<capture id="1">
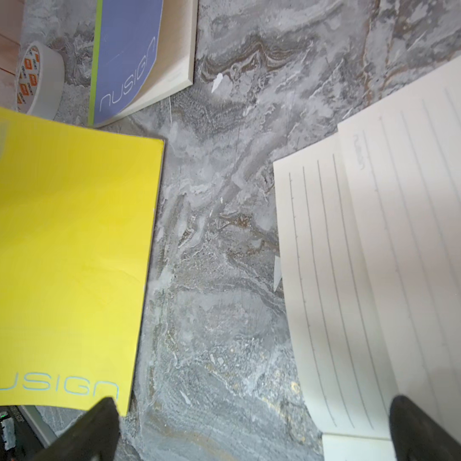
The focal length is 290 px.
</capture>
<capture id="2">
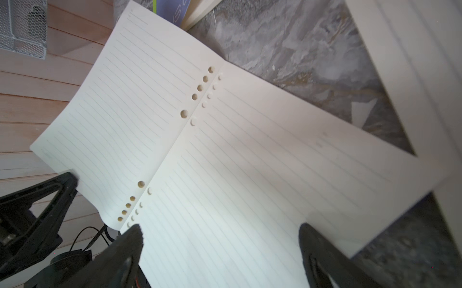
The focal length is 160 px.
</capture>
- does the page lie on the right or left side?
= left
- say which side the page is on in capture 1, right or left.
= right
